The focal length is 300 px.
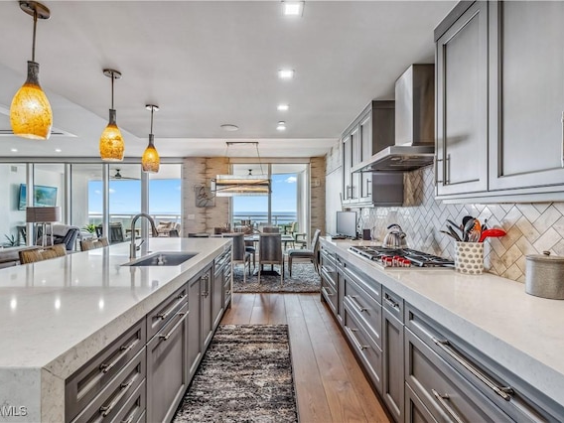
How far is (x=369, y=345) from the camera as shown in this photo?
221 cm

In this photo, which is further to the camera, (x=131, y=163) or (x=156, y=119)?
(x=131, y=163)

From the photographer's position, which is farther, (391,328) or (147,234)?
(147,234)

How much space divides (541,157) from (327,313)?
321 centimetres

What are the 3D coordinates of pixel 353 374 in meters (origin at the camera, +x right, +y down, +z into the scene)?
(0.58, 1.32, 2.46)

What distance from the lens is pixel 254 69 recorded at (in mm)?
2474

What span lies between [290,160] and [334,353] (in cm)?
606

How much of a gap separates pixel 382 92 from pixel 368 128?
43 cm

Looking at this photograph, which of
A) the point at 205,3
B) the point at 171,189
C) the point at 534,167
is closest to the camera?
the point at 534,167

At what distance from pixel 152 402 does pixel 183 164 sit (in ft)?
24.4

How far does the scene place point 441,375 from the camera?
1258 mm

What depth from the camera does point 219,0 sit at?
1.64 metres

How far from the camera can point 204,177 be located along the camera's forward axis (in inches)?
321

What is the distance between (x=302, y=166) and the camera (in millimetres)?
8630

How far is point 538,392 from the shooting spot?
0.79 metres

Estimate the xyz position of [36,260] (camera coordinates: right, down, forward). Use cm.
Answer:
(-215, 43, 260)

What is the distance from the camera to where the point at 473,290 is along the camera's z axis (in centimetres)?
144

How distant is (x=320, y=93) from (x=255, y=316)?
2723 millimetres

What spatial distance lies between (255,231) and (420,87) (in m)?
5.64

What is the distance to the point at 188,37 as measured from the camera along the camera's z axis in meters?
2.00

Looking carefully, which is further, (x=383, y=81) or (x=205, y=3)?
(x=383, y=81)

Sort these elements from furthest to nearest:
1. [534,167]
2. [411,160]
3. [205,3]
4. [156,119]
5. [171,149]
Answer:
[171,149], [156,119], [411,160], [205,3], [534,167]

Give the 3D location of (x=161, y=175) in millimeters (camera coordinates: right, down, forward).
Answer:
(-3517, -1059, 8727)
